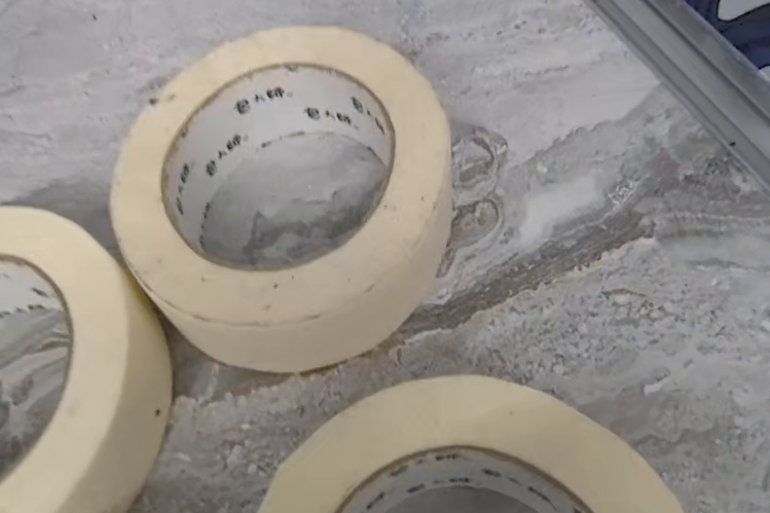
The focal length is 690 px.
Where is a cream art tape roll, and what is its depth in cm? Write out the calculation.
Location: (290, 89)
Edges: (280, 29), (280, 370)
Apparent size = 370 - 29 = 341 px
Actual size: about 12.2 cm
Distance from the camera = focal length * actual size / apparent size = 690 * 12.2 / 341 = 24.7 cm
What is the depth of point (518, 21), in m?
0.302
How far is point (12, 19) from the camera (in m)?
0.352
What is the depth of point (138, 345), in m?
0.212
